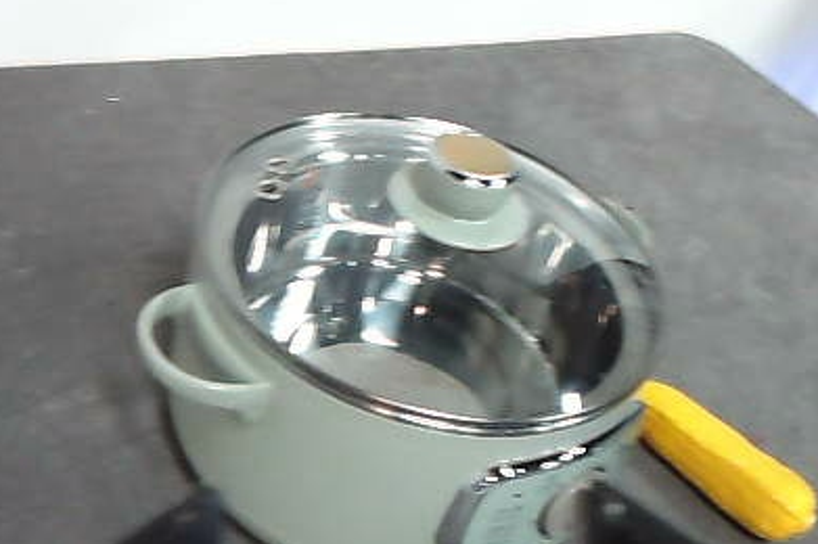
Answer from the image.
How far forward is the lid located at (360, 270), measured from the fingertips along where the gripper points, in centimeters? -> 43.3cm
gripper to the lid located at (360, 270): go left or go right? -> Left
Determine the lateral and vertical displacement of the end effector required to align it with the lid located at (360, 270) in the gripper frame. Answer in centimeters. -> Left: 2.5cm; down: 9.9cm
